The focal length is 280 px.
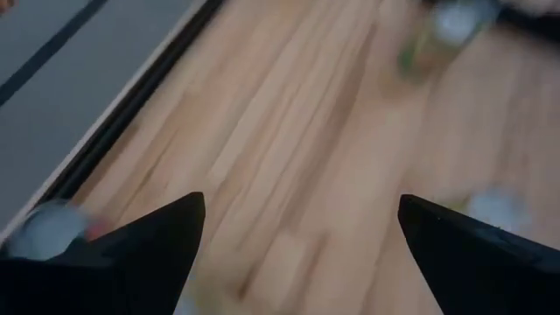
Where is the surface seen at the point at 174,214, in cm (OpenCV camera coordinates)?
(-3.1, 1.6, 8.3)

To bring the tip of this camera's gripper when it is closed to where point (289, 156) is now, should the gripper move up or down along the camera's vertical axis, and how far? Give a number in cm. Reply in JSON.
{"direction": "up", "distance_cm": 2.5}

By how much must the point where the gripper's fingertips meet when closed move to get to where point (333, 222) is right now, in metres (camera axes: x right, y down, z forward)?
(0.060, 0.065, 0.274)

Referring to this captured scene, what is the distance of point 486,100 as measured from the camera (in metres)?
0.491

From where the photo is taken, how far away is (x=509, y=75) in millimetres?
519

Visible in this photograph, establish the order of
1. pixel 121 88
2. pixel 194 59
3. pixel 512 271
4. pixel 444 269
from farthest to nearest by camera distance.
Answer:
pixel 194 59 > pixel 121 88 > pixel 444 269 > pixel 512 271

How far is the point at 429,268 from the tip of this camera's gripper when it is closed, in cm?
4.5

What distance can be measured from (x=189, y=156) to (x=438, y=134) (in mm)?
387

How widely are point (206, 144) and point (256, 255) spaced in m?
0.166

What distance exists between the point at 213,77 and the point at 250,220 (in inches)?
8.95

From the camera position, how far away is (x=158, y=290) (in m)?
0.074

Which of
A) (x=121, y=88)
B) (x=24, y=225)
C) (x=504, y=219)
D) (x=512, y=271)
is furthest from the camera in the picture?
(x=121, y=88)

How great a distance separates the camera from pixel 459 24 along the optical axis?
15.78 inches

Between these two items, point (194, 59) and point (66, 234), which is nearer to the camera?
point (66, 234)

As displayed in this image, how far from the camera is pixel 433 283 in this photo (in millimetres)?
89

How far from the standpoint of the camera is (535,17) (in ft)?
1.725

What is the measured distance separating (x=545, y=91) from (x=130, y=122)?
0.712 m

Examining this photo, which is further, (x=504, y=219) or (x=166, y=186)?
(x=166, y=186)

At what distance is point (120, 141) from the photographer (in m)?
0.385

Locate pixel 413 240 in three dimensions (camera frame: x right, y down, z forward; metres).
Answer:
(0.046, 0.028, 0.099)

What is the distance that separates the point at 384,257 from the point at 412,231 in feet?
1.019

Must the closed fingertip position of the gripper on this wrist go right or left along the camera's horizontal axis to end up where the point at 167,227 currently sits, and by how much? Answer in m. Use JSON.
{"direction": "left", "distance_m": 0.041}

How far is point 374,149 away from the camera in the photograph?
0.429m

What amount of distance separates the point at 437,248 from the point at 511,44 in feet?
2.177

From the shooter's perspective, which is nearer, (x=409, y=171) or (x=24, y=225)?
(x=24, y=225)

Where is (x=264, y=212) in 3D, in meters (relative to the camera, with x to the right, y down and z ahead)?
(-0.023, 0.069, 0.377)

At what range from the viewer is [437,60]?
0.438 m
